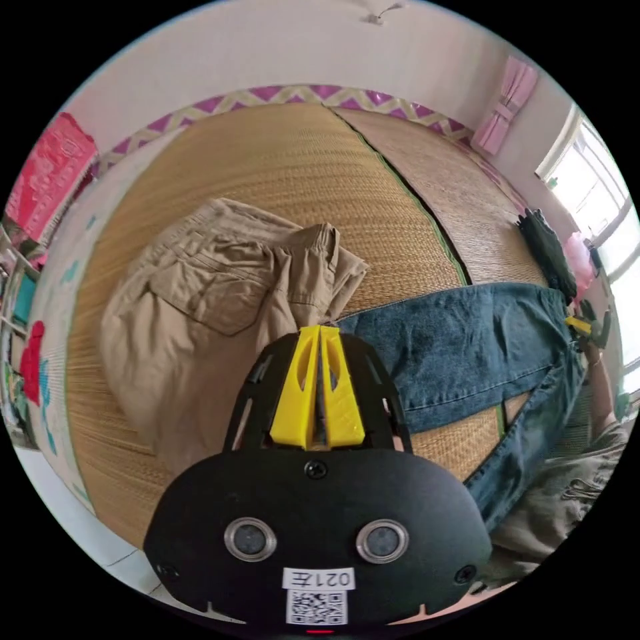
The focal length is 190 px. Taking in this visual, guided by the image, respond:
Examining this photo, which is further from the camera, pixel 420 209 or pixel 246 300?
pixel 420 209

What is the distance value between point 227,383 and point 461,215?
0.779 m

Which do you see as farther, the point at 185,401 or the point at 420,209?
the point at 420,209

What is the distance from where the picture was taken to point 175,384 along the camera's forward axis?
23.2cm

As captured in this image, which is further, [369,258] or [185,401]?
[369,258]

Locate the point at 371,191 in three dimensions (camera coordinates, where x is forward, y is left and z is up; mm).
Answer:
(428, -129, 367)

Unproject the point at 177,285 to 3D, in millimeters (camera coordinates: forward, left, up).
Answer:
(266, 255, 72)

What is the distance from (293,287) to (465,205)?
2.373ft

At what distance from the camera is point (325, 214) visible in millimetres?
388

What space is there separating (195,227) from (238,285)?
0.610 ft

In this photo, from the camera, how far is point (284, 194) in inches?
15.66

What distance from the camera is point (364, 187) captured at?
0.432 meters

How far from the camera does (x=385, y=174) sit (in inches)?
18.61

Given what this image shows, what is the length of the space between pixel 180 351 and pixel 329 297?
10.04 inches

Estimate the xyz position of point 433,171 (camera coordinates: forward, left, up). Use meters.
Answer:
(0.545, -0.458, 0.646)

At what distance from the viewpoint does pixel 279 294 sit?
0.848ft

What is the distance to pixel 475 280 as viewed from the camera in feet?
1.231

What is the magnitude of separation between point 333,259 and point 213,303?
20.7 centimetres

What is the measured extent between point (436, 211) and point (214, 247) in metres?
0.588

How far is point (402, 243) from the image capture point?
0.385 meters

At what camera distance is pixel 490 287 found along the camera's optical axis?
37.0cm
